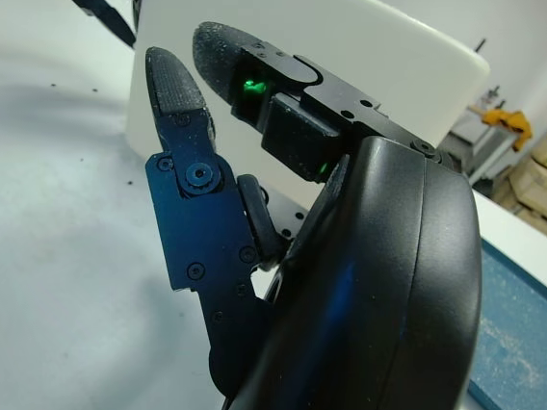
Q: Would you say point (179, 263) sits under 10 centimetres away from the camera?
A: yes
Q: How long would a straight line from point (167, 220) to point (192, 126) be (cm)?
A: around 2.6 centimetres
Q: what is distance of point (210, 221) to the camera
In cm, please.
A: around 7.4 centimetres
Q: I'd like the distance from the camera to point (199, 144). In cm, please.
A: around 7.8 centimetres
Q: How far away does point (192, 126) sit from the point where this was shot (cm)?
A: around 7.8 centimetres
